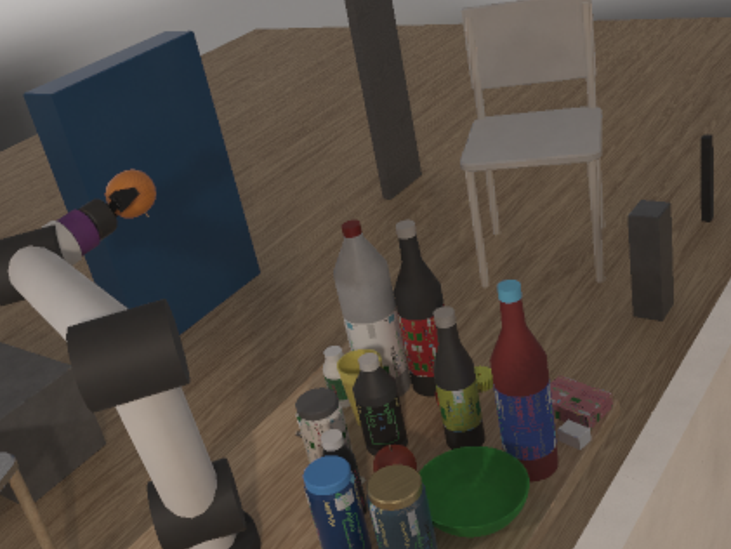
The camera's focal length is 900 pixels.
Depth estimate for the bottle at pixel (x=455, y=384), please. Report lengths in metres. about 1.29 m
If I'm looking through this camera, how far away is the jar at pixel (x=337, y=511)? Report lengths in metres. about 1.14 m
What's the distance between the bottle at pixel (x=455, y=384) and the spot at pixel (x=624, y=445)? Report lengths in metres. about 1.14 m
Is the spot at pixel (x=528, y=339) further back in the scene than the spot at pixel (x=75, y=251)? nope
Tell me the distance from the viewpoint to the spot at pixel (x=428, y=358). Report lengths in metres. about 1.45 m
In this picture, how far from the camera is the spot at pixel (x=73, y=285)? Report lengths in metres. about 1.13 m
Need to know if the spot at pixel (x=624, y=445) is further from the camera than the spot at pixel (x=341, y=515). yep
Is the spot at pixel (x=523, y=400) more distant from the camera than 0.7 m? yep
